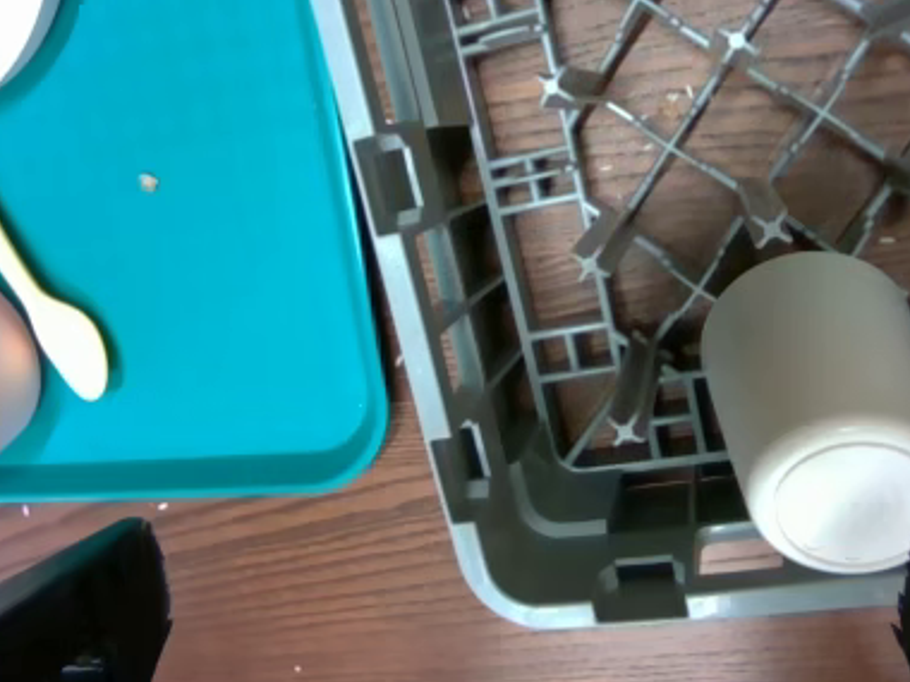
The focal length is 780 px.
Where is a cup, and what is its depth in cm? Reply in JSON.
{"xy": [824, 408], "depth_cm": 20.5}
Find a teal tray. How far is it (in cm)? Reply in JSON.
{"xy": [252, 211], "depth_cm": 34.9}
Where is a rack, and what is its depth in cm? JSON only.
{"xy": [489, 498], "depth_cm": 26.1}
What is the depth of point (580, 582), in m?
0.256
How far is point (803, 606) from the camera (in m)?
0.227
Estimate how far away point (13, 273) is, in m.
0.374
